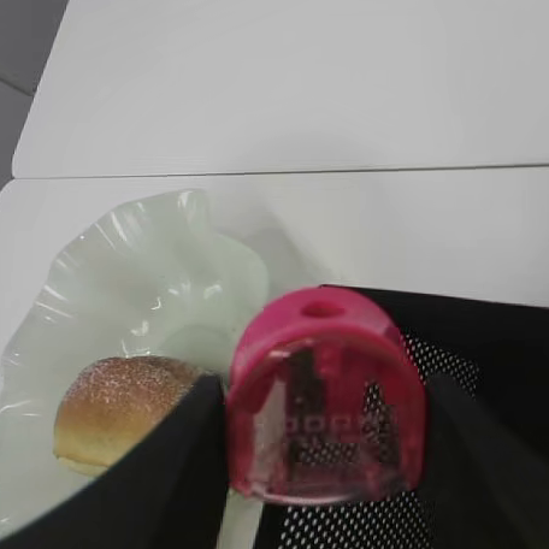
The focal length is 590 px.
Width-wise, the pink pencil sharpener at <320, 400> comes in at 0.04 m.
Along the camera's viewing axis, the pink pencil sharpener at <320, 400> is 0.10 m out.
